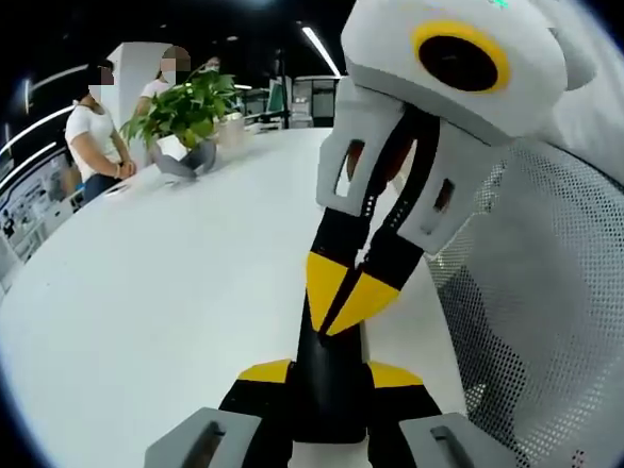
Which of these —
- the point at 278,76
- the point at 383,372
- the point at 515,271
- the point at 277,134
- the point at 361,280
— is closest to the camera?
the point at 383,372

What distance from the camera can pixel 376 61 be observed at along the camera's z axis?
0.064 meters

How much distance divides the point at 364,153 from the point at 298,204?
22.8 cm

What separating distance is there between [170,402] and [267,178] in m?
0.409

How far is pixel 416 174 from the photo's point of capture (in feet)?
0.322

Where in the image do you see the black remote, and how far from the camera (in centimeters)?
(328,370), 9.8 centimeters

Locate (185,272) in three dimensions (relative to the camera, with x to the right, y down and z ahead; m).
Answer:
(-0.131, 0.037, 0.203)

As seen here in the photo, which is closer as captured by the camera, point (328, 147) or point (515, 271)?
point (328, 147)

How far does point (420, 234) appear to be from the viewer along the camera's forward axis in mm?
94

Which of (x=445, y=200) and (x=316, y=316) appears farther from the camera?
(x=316, y=316)

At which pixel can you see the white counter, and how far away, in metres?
(171, 296), 0.175 metres

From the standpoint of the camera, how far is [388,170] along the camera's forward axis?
0.104 m

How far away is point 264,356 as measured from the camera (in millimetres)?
128

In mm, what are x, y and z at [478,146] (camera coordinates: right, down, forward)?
(73, -42, 75)

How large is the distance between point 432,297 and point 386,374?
0.104m

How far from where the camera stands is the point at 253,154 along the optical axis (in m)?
0.682

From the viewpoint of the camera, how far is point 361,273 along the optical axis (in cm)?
10.8

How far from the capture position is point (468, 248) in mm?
197

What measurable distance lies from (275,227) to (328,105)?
6989 mm
